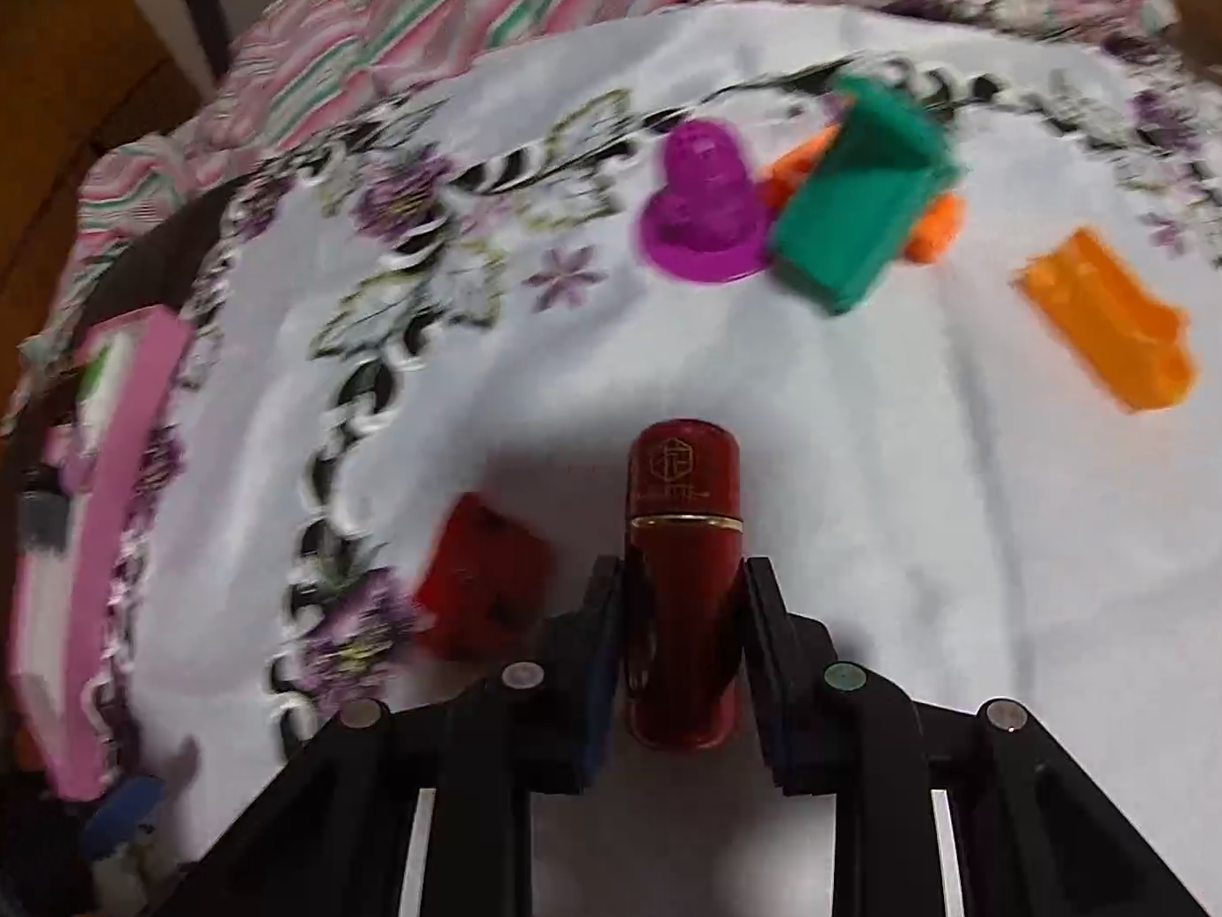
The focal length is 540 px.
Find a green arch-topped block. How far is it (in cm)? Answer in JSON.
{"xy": [860, 204], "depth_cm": 14.1}
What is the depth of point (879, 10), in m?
0.252
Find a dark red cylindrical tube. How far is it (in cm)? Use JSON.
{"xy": [682, 521], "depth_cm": 10.9}
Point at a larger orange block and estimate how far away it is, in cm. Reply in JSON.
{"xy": [1111, 327], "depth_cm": 12.9}
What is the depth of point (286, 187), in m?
0.258
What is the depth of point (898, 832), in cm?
4.6
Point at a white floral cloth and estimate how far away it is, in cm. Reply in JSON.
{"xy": [860, 433], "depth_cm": 14.9}
